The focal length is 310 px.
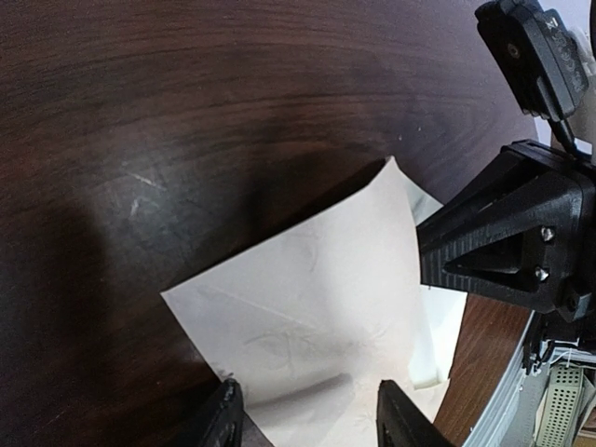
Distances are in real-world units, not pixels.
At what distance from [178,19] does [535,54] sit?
0.428 feet

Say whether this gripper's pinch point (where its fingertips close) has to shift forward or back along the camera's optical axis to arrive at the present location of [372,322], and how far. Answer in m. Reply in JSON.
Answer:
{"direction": "forward", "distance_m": 0.036}

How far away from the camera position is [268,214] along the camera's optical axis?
10.5 centimetres

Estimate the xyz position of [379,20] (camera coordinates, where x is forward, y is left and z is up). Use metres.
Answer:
(0.150, -0.042, 0.123)

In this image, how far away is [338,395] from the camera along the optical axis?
118 millimetres

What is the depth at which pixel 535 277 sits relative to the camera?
0.117 m

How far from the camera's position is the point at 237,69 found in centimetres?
9.8

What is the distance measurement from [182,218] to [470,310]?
0.207 m

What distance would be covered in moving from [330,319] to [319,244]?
1.15 inches

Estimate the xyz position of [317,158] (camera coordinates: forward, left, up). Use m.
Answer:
(0.119, -0.004, 0.029)

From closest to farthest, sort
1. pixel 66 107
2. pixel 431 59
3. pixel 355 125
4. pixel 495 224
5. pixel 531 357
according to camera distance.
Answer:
pixel 66 107 < pixel 495 224 < pixel 355 125 < pixel 431 59 < pixel 531 357

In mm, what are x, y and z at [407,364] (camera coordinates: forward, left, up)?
(147, -52, -68)

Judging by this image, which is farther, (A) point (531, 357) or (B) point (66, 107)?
(A) point (531, 357)

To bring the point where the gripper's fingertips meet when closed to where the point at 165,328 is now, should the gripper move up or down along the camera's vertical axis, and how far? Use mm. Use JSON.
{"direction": "up", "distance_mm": 25}

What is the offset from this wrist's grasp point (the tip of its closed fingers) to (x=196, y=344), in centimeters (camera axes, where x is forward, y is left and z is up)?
(-0.5, 3.5, 1.9)

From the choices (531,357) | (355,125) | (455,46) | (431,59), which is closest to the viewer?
(355,125)

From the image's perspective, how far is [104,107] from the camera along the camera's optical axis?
0.236 ft

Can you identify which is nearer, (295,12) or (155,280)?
(155,280)

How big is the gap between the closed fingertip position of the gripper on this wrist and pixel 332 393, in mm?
28

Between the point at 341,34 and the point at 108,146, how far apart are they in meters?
0.116

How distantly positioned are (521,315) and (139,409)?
15.42 inches

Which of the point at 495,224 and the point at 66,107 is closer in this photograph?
the point at 66,107

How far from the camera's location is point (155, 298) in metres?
0.082

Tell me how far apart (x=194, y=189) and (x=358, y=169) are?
0.238 ft

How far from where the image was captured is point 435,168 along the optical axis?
6.86 inches

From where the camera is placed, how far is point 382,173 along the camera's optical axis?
0.136m

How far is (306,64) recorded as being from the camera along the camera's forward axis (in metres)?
0.117
